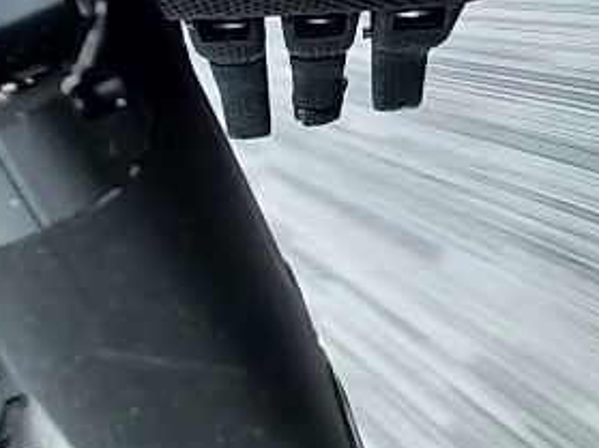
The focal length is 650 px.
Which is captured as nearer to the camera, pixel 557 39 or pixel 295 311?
pixel 295 311

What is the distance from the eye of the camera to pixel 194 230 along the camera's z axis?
0.065 metres

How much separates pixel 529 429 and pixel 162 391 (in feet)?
2.430

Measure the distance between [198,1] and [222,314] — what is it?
34 millimetres

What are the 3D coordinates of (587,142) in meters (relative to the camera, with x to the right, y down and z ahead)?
(0.302, -0.088, 0.709)

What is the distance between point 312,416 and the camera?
0.081 meters

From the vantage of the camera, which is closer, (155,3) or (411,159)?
(155,3)

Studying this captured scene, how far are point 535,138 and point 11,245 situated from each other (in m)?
0.771

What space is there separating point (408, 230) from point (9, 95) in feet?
2.854

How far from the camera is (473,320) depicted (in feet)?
2.655

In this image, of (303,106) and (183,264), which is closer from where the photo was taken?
(183,264)

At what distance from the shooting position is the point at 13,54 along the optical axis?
0.055m

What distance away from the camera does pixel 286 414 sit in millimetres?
77

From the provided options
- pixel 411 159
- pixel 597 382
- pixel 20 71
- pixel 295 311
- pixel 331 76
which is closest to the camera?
pixel 20 71

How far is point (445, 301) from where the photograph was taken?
846 millimetres

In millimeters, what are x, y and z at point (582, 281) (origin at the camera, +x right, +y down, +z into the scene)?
(290, 58, 700)

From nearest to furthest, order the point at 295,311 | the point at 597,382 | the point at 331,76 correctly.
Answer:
the point at 295,311
the point at 331,76
the point at 597,382

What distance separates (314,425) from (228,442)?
0.012 meters

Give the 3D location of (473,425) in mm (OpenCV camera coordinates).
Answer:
(202, 235, 795)

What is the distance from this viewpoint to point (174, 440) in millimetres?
73

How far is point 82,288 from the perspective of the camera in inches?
2.44

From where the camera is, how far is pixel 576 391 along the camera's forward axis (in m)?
0.696
